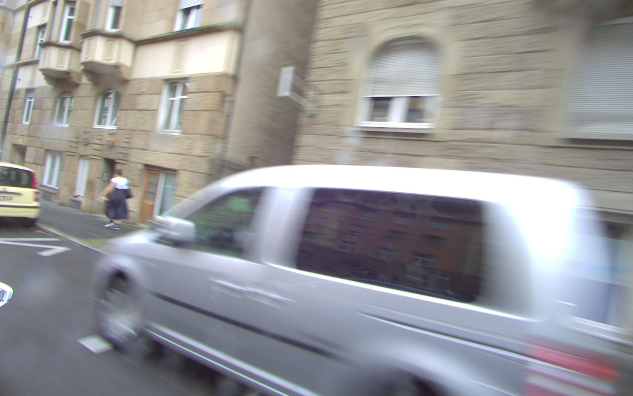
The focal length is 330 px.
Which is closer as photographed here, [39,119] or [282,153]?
[282,153]

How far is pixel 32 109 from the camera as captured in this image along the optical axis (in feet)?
53.3

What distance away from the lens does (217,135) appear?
936cm

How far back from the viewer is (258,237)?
4.04 meters

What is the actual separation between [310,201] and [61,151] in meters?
16.5

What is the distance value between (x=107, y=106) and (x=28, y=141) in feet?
19.9

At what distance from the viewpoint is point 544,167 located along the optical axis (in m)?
5.27

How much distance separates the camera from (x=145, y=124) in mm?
11139

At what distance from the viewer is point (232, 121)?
982cm

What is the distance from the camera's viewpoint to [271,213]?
2.27 meters

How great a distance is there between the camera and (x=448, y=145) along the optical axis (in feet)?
19.8

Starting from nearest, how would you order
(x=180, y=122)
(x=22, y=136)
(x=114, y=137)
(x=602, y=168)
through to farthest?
1. (x=602, y=168)
2. (x=180, y=122)
3. (x=114, y=137)
4. (x=22, y=136)

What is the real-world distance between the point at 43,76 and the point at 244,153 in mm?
11920

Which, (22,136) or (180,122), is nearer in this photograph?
(180,122)

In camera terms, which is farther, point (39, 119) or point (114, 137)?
point (39, 119)

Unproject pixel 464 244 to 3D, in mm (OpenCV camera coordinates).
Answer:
(754, 185, 1679)

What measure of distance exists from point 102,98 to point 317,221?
14.9 metres

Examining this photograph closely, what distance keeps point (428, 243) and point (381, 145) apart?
5180 mm

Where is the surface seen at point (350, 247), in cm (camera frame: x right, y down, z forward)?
(36, 43, 356)

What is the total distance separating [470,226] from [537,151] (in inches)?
187

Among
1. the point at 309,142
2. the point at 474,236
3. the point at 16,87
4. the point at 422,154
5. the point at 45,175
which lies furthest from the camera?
the point at 16,87

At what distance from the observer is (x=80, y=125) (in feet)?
44.2

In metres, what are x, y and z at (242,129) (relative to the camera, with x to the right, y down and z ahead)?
(-2.36, -2.33, 10.19)
